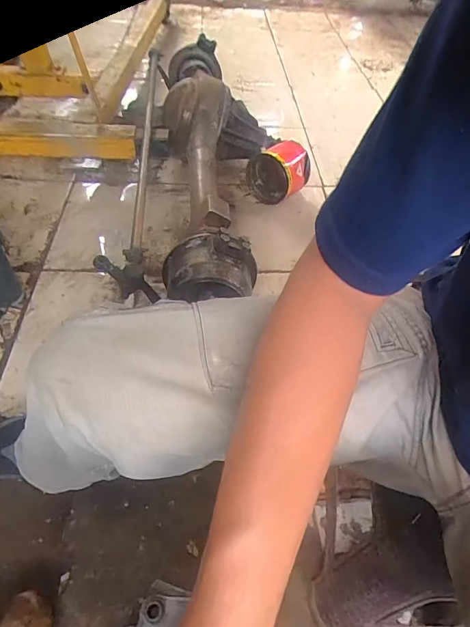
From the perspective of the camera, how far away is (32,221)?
1.068m

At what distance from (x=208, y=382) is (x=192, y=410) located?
0.022 meters

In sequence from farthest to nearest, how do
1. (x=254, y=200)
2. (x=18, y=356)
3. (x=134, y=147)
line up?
(x=254, y=200), (x=134, y=147), (x=18, y=356)

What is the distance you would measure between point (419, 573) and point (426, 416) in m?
0.167

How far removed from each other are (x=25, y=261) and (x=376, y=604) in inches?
38.61

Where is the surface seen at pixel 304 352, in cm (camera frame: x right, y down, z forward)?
(4.1, 2.3, 23.7)

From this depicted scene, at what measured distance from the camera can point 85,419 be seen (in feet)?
0.906

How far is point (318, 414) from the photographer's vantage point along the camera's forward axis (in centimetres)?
23.1

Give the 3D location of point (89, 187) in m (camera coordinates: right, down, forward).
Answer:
(-0.441, -0.383, 1.205)

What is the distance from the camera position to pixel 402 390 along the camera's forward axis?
329 mm

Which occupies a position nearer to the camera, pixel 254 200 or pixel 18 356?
pixel 18 356

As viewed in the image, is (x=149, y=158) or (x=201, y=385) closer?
(x=201, y=385)

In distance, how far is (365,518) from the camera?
0.675m

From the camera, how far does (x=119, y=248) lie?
1.020 m

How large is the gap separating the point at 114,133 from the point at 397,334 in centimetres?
100.3

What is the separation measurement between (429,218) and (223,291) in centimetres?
55.9

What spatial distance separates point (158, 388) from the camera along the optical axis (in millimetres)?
271

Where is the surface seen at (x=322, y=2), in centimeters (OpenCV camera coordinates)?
(46.1, -164.9, 210.0)

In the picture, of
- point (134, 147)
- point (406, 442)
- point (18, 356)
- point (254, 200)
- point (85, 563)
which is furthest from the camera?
point (254, 200)

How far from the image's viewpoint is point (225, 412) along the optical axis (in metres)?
0.283

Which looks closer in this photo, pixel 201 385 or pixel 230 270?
pixel 201 385

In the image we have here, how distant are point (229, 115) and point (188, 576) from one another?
3.627 feet

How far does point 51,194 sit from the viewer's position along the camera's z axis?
118.8 centimetres
